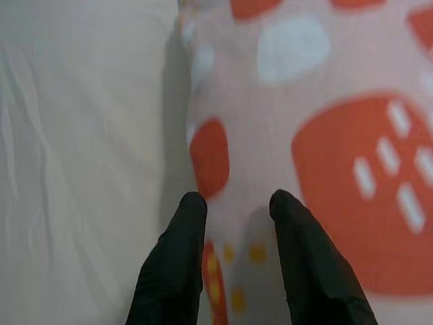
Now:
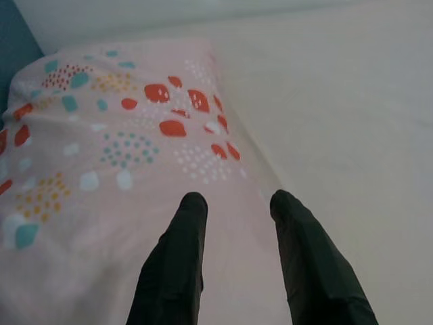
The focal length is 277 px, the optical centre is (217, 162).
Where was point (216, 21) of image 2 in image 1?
out of view
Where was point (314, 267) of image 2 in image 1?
on the gripper
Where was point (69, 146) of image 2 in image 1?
out of view
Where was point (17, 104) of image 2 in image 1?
out of view
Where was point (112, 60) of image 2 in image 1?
out of view
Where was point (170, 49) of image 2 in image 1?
out of view
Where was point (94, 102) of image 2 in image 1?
out of view
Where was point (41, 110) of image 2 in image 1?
out of view
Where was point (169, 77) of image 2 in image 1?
out of view
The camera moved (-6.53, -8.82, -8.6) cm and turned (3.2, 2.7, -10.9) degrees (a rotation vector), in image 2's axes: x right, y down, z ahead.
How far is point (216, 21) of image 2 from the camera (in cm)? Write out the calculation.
Match in image 1: out of view, so can't triangulate
Depth ≈ 78.6 cm
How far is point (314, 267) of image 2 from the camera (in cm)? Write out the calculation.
Match in image 1: it moves with the camera, so can't triangulate
Depth ≈ 6.7 cm
